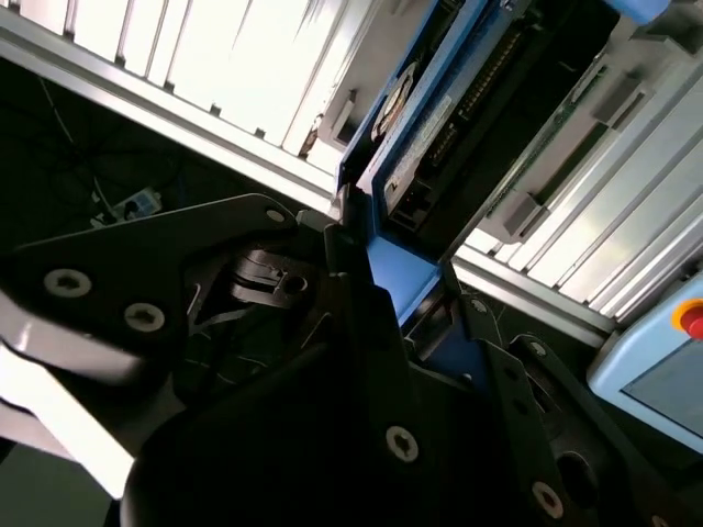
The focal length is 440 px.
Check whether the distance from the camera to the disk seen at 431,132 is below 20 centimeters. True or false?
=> true
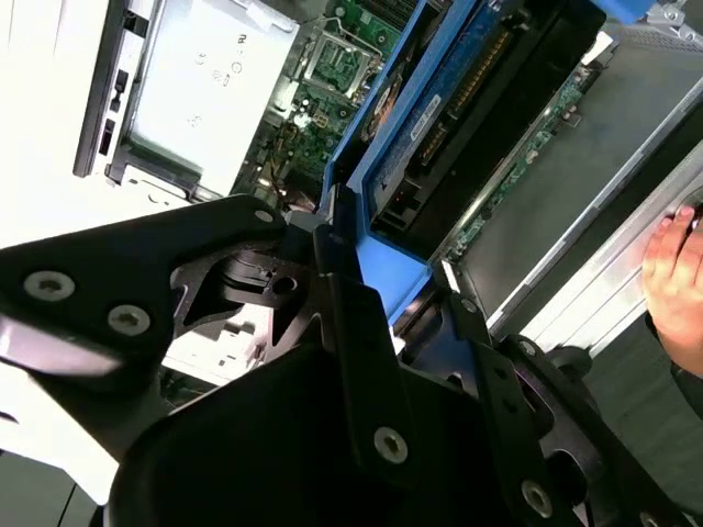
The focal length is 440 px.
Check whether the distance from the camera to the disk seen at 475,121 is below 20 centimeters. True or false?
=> true
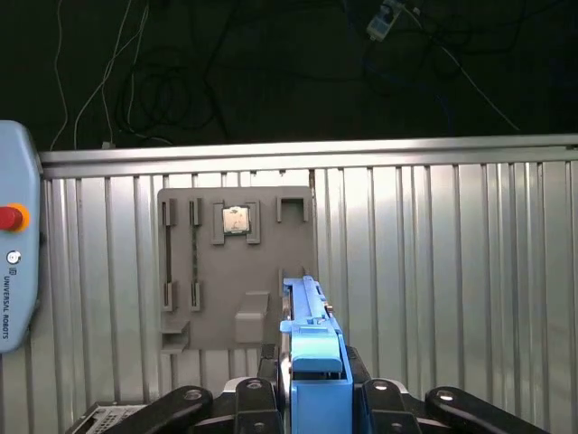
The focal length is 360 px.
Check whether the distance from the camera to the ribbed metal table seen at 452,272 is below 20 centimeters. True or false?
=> false
